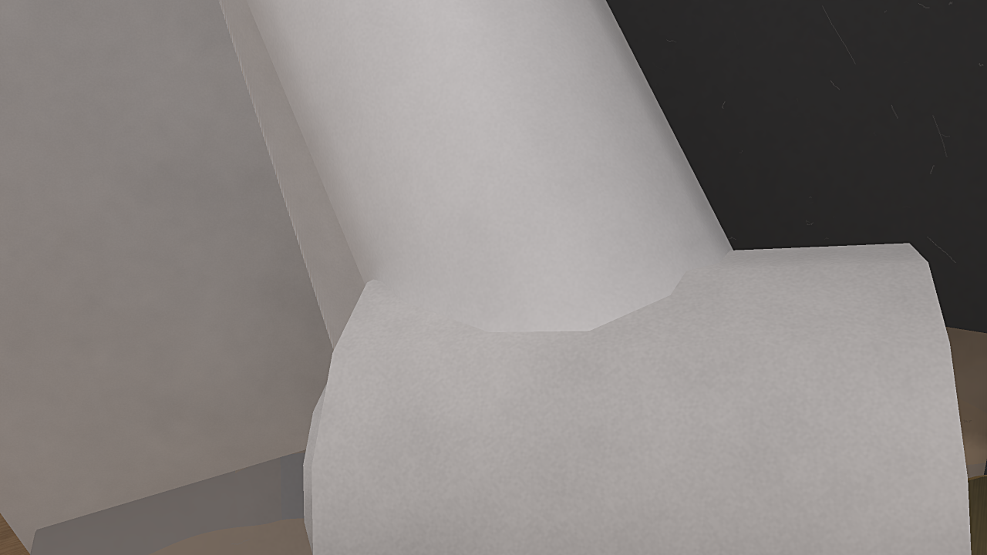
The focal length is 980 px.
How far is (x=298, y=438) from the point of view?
584 mm

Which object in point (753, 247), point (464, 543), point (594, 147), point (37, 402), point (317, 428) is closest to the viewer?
point (464, 543)

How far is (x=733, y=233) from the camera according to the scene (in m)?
0.47

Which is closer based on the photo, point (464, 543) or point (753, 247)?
point (464, 543)

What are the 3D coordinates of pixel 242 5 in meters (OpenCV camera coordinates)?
(-0.073, -0.079, 0.284)

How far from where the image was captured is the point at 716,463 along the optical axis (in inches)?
6.24

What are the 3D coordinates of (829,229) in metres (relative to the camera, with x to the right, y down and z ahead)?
(0.152, -0.022, 0.440)

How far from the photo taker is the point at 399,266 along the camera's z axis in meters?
0.20

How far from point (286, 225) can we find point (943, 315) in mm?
320

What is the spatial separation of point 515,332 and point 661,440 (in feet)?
0.11

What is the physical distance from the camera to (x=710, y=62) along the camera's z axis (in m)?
0.42

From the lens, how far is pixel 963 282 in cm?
42.4

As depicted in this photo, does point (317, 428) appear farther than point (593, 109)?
Yes

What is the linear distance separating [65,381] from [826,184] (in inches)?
15.84

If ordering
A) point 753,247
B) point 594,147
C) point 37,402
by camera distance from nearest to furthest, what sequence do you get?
point 594,147
point 753,247
point 37,402

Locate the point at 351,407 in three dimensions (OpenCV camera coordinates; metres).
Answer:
(-0.026, 0.024, 0.180)

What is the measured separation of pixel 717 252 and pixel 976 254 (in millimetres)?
270

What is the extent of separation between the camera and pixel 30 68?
43.6 centimetres

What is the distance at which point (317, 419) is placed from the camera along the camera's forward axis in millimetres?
398

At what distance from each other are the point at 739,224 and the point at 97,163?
30.7 cm

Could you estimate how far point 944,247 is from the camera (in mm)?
418

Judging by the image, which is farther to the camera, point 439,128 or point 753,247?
point 753,247

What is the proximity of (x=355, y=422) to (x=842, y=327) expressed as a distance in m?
0.09
